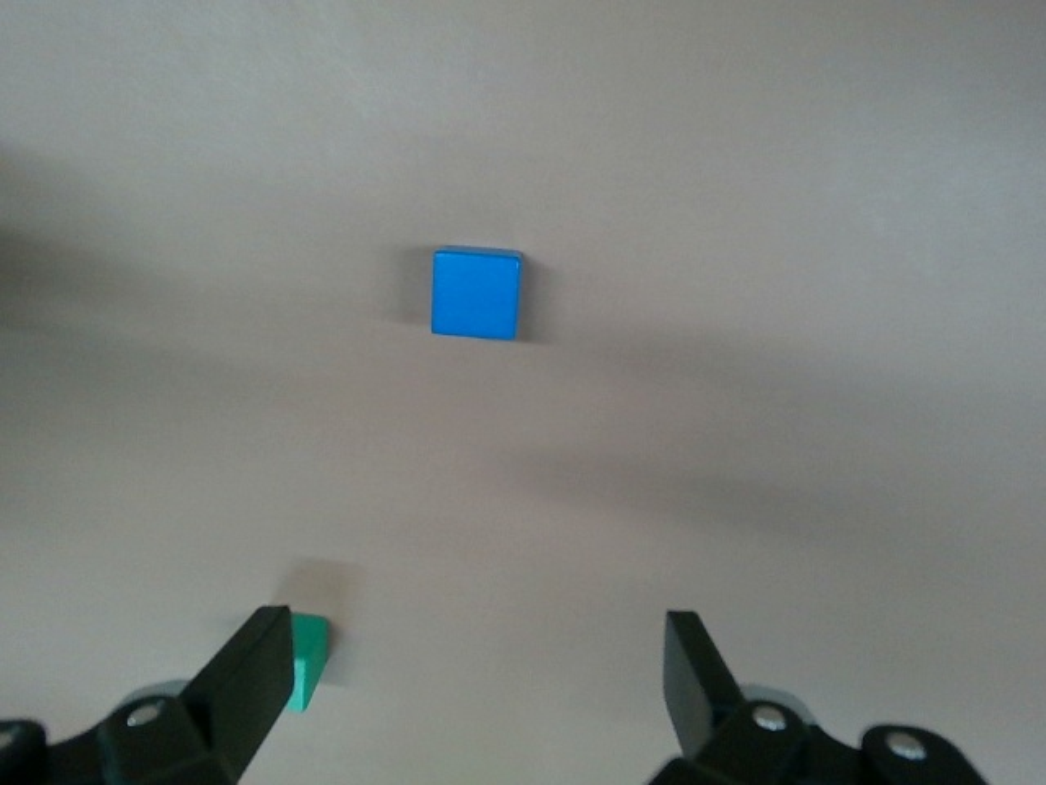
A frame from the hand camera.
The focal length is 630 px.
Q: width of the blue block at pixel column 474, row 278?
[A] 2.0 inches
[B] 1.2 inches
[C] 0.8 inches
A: A
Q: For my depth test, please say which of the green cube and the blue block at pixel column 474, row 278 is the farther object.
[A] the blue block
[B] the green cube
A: B
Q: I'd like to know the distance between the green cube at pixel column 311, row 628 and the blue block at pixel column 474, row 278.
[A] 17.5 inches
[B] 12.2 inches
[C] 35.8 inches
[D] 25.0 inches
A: B
